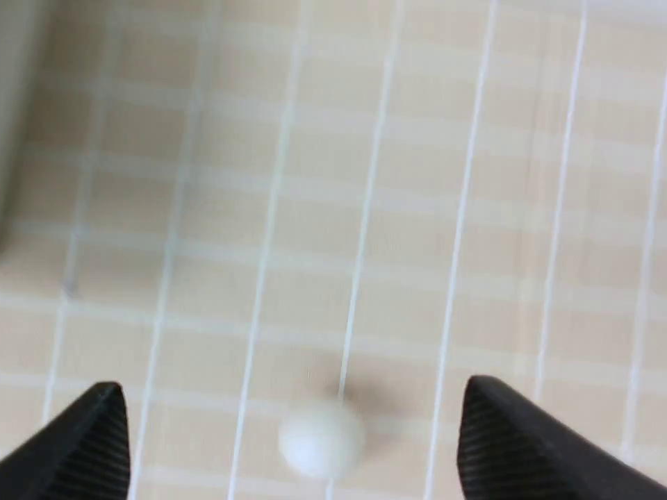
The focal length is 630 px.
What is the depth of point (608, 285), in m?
0.315
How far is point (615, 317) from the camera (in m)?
0.315
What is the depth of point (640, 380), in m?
0.313
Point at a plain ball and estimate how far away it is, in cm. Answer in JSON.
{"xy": [322, 429], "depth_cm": 31.1}
